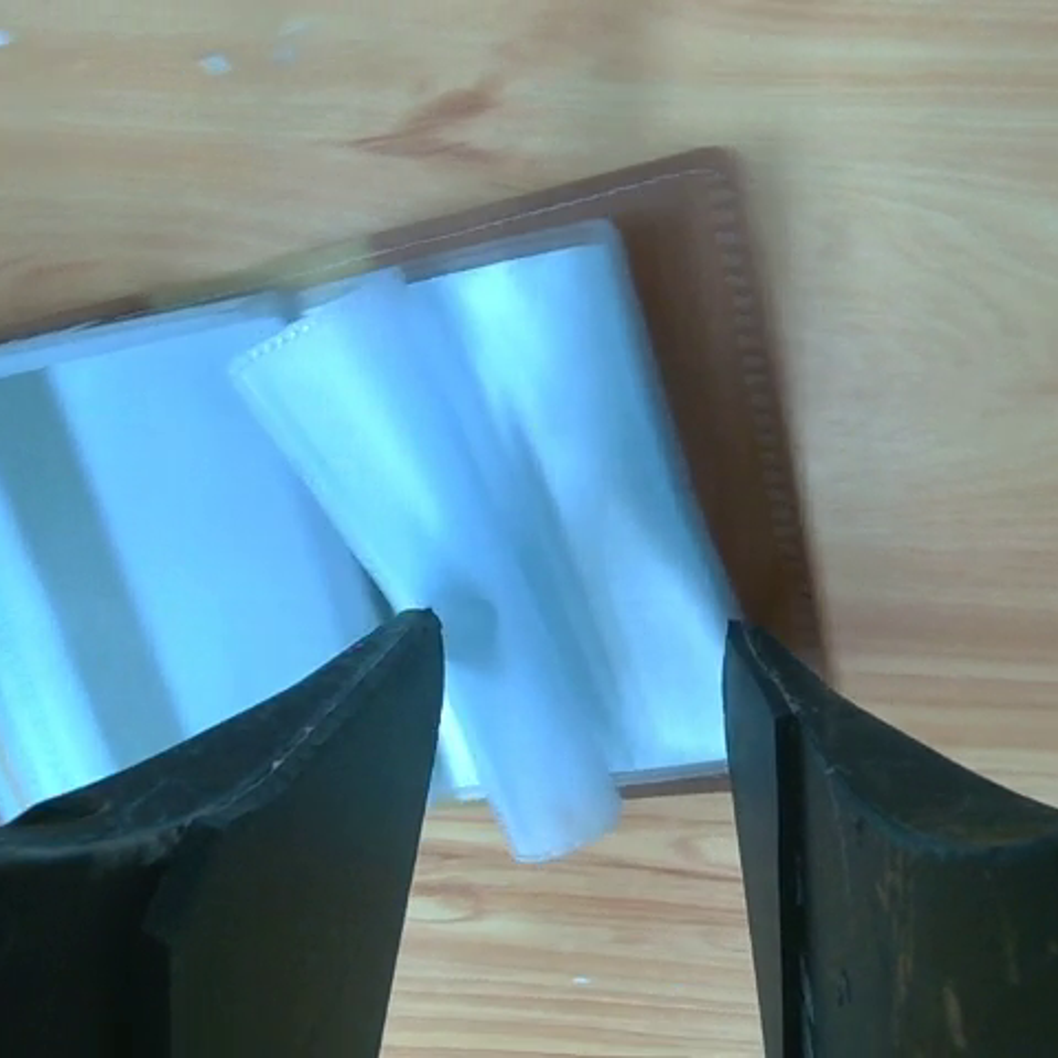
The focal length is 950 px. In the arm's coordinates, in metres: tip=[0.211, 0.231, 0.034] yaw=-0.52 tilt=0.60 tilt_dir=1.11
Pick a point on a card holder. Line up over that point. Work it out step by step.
Card holder: at (668, 203)
Spot straight below the gripper: (581, 627)
Offset right in the image ≈ 0.014 m
Offset up in the image ≈ 0.066 m
Image right, in the arm's axes = (cos(yaw), sin(yaw)) = (cos(-0.52), sin(-0.52)) = (0.868, -0.497)
Image up, in the arm's axes = (-sin(yaw), cos(yaw)) = (0.497, 0.868)
Move = offset right × image right + offset up × image up = 0.014 × (0.868, -0.497) + 0.066 × (0.497, 0.868) = (0.045, 0.050) m
Target = tip + move = (0.211, 0.231) + (0.045, 0.050) = (0.256, 0.281) m
Length of the move = √(0.045² + 0.050²) = 0.067 m
Lined up before moving (within 0.02 m)? 0.067 ≥ 0.02, so no
